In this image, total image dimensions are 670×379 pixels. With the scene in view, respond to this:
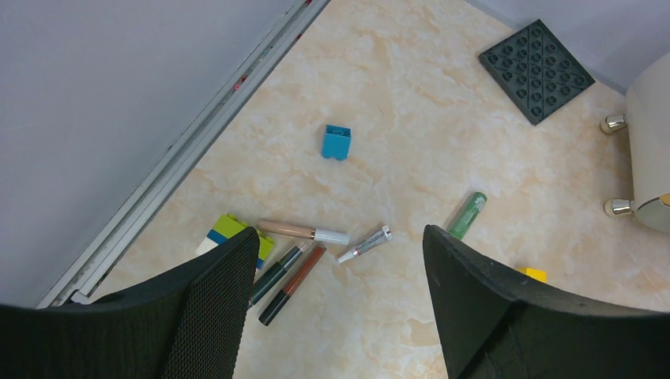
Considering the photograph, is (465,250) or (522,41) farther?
(522,41)

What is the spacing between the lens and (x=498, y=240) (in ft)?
1.393

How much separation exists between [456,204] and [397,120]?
13.3 centimetres

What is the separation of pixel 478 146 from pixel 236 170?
1.034 feet

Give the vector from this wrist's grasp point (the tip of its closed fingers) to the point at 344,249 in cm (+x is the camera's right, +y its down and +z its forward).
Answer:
(0.4, 5.0, 24.8)

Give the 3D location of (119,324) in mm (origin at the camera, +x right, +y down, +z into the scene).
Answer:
(-36, 22, 55)

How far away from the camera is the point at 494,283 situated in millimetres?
85

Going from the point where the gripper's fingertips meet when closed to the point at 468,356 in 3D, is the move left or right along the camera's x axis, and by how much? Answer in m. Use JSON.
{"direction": "right", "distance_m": 0.037}

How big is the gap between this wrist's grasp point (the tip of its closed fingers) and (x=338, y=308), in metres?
0.257

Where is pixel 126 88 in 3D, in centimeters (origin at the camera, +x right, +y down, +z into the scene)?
(-20.3, -9.6, 32.0)

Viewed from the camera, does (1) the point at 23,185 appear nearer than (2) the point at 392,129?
Yes

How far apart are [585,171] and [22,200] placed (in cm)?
63.7

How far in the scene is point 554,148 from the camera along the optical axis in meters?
0.471

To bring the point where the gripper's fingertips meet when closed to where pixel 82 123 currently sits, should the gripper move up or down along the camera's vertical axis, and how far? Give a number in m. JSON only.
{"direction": "up", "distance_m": 0.078}

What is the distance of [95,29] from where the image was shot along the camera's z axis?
0.262 metres

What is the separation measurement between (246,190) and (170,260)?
0.366ft

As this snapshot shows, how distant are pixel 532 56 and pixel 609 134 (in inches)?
6.24

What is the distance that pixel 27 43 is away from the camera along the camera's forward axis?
0.226 metres

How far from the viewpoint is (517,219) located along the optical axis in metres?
0.436

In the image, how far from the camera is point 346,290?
38.6 cm

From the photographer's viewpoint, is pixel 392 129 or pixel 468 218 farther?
pixel 392 129

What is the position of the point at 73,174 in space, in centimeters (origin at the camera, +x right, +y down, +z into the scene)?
(-25.4, -1.4, 32.0)

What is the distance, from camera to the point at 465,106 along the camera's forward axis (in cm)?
47.2

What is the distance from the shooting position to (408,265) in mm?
402

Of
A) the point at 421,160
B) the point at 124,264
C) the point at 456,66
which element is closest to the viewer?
the point at 124,264

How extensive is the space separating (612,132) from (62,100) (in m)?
0.652

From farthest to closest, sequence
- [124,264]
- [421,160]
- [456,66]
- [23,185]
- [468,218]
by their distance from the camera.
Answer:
[456,66] > [421,160] > [468,218] > [124,264] > [23,185]
